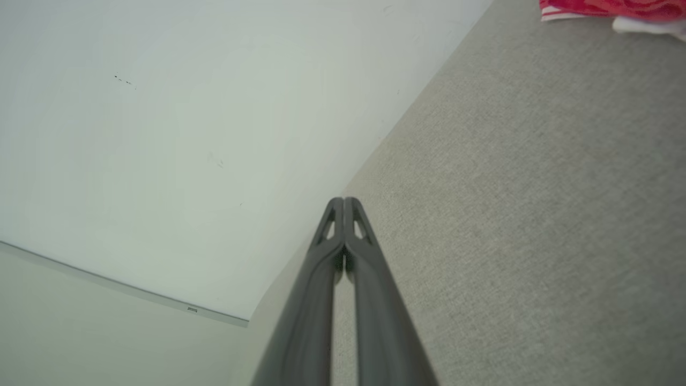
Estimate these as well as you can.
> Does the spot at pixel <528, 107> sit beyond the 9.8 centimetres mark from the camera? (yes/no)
Yes.
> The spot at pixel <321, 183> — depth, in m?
Approx. 0.708 metres.
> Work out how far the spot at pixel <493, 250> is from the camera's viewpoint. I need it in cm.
Approx. 17.5 centimetres.
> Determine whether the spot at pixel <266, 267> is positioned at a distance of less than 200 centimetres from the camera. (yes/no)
Yes.
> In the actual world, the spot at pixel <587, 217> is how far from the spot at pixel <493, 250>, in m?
Approx. 0.055 metres.
